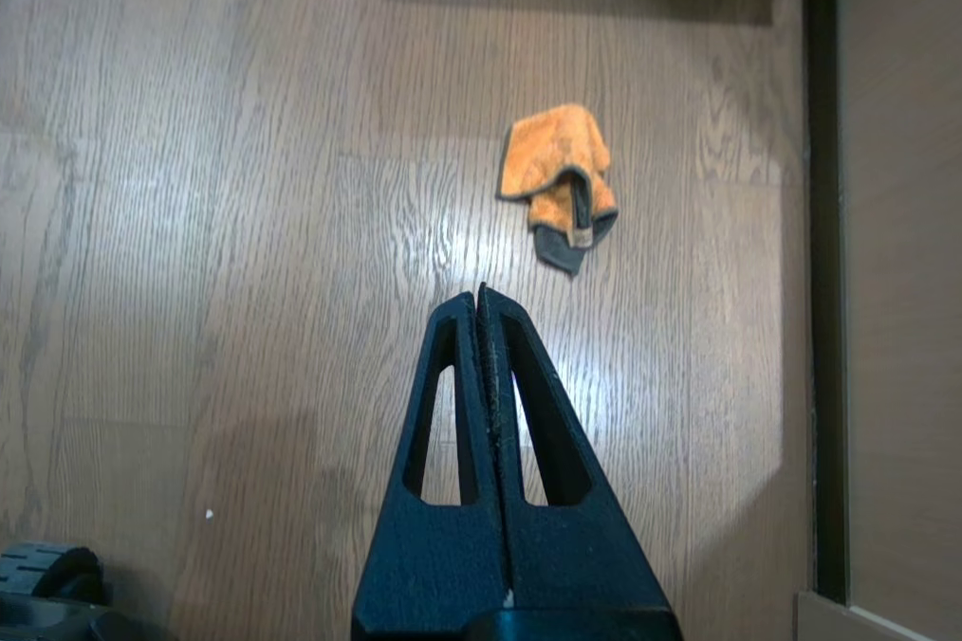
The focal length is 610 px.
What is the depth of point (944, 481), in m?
0.462
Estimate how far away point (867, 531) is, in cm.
53.3
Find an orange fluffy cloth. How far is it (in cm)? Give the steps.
Position in the image: (559, 157)
Edges: (529, 117), (587, 250)
Size in the image = sqrt((587 - 529)**2 + (250 - 117)**2) = 145 px
Actual size ~ 15.7 cm
Distance from the camera = focal length * actual size / size in the image = 610 * 15.7 / 145 = 66.0 cm
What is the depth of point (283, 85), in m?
0.669
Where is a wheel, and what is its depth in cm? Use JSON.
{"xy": [44, 570], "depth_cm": 49.5}
